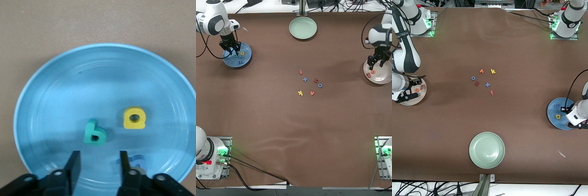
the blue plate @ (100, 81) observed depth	168 mm
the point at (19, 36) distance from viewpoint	168 mm
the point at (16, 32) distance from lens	167 mm
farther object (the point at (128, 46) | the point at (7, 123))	the point at (7, 123)
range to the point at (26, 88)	152 mm
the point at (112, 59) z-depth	156 mm
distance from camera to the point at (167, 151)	183 mm
